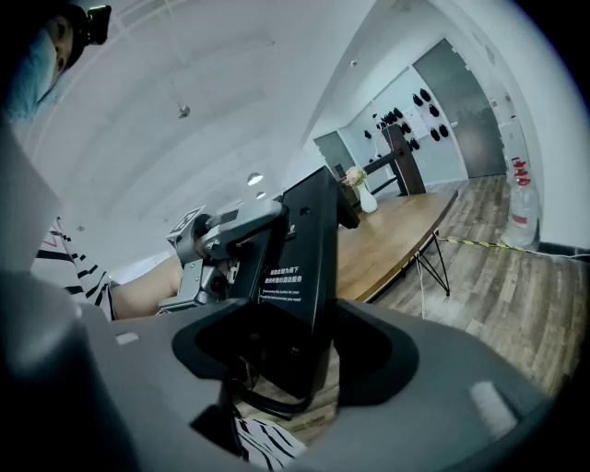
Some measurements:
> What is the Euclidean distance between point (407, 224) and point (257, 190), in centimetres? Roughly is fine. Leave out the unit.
521
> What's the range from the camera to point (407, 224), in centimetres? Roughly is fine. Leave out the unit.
55
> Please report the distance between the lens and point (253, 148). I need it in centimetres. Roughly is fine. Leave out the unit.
402
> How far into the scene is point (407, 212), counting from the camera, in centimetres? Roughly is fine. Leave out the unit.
65
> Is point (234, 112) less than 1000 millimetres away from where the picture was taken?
no
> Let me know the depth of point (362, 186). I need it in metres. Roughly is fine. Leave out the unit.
0.94
